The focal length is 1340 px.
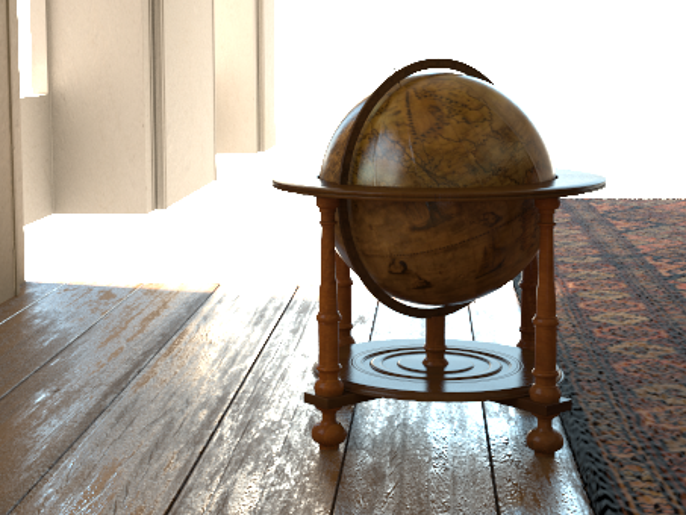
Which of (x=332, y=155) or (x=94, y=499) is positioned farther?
(x=332, y=155)

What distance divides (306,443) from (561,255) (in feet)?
16.3

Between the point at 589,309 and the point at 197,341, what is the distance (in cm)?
226

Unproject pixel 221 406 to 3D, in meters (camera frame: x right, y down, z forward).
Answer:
(-0.51, 0.62, 5.64)

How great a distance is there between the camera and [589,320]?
24.3 ft

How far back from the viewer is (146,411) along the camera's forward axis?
219 inches

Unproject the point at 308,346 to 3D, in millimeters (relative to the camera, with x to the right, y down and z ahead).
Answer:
(-181, 447, 6858)

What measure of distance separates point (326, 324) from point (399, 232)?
1.42ft

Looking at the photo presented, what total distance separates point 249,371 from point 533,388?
1.74m

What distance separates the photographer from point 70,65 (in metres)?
12.4

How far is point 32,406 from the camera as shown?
5603 millimetres

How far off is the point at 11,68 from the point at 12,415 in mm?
3228

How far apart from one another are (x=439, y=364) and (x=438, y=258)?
1.94 feet

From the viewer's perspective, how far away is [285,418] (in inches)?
216

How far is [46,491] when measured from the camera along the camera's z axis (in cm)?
452

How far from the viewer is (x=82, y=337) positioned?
23.0 feet

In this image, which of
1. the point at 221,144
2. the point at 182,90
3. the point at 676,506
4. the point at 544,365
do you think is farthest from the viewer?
the point at 221,144

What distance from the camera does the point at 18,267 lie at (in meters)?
8.31

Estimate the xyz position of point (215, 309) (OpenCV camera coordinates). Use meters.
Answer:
(-0.74, 0.30, 7.79)

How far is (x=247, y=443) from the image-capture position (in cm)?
514

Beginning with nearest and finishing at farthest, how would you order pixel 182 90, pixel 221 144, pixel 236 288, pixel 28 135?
pixel 236 288, pixel 28 135, pixel 182 90, pixel 221 144

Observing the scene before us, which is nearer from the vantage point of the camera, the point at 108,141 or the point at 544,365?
the point at 544,365

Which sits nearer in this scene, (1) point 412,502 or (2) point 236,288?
(1) point 412,502
